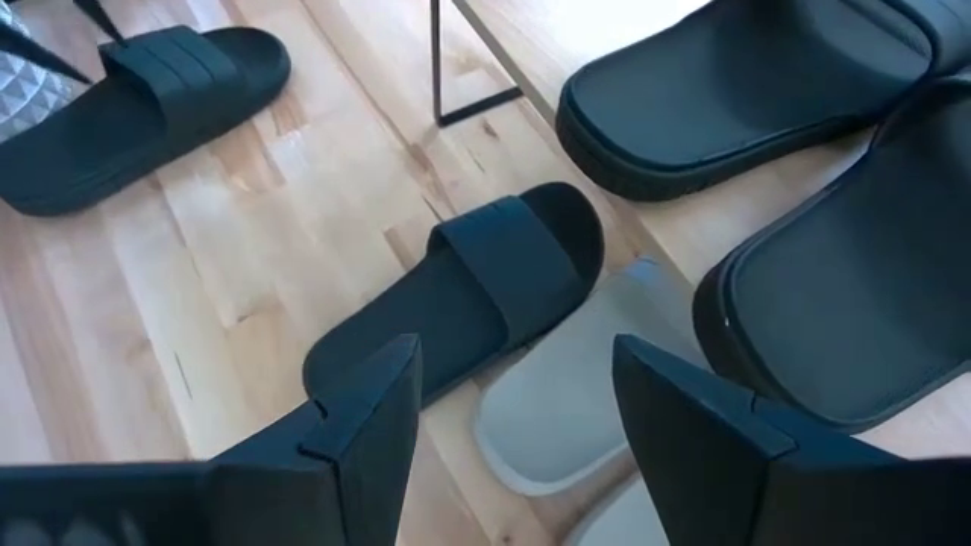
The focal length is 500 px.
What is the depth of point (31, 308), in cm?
34.8
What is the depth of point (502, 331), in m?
0.32
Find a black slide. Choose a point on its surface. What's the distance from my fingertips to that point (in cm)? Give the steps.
Where the fingertips would meet: at (533, 357), depth ~ 10.9 cm
Black slide: at (457, 304), depth ~ 32.4 cm
Ahead = object depth - fingertip depth = 32.4 - 10.9 = 21.5 cm
Right of the fingertips ~ -2.9 cm
Down from the fingertips ~ 0.2 cm
Straight-line distance = sqrt(ahead**2 + right**2 + down**2) = sqrt(21.5**2 + (-2.9)**2 + 0.2**2) = 21.7 cm
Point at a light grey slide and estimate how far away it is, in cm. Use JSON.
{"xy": [583, 402], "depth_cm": 32.4}
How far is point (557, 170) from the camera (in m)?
0.42
